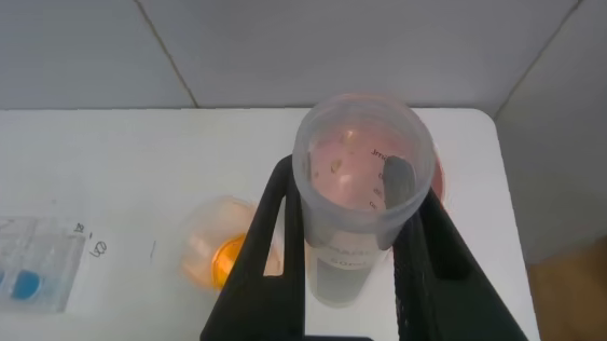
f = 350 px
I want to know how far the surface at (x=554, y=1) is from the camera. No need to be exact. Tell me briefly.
12 inches, roughly.
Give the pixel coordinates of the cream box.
I can't spot any cream box.
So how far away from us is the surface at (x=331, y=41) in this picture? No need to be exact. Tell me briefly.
Its depth is about 14 inches.
